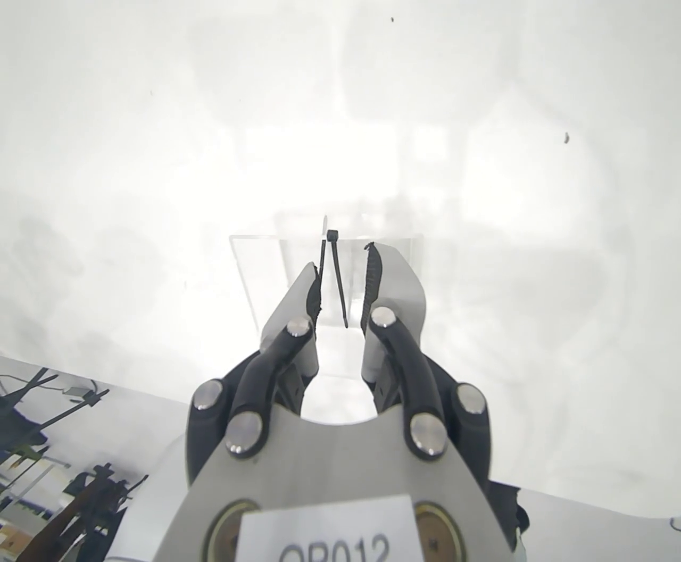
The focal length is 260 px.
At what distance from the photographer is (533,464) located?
20.7 centimetres

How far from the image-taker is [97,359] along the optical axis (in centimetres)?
28.8

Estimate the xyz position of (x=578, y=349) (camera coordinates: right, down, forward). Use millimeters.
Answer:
(146, 50, 150)

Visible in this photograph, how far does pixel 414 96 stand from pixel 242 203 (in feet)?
0.375

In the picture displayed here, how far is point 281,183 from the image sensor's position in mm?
143

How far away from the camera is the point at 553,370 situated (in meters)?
0.160

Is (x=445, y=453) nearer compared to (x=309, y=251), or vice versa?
(x=445, y=453)

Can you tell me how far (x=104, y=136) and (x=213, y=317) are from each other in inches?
5.82

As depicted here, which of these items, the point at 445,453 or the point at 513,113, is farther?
the point at 513,113

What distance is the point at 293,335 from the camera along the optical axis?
2.83 inches

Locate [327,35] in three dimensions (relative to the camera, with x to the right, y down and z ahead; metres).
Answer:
(-0.008, -0.105, 0.107)

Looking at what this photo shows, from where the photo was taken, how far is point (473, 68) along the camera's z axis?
0.102 m

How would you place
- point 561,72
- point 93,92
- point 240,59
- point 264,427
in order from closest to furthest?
point 264,427 < point 561,72 < point 240,59 < point 93,92

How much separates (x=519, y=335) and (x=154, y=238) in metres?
0.271

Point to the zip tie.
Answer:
(339,279)

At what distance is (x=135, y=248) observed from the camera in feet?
0.633

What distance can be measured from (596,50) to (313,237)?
14.8cm

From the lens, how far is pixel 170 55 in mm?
123
